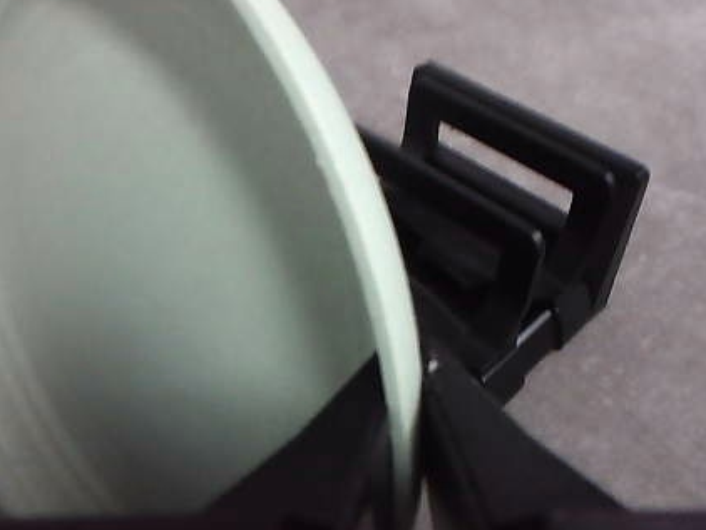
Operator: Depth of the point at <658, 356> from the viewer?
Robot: The depth is 320 millimeters.
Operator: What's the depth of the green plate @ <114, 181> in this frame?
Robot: That's 165 millimeters.
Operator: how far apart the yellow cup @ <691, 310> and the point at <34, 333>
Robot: I don't see any yellow cup in this image.
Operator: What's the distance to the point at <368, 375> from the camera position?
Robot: 116 millimeters, roughly.
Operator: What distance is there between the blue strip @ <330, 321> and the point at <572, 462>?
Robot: This image doesn't seem to have a blue strip in it.
